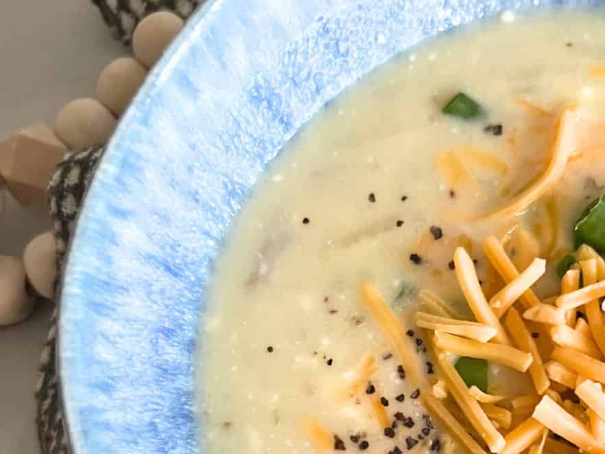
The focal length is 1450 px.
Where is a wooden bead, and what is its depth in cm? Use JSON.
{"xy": [41, 264], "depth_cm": 34.5}
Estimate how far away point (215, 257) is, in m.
0.327
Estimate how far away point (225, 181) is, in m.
0.327
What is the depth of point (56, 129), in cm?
36.2
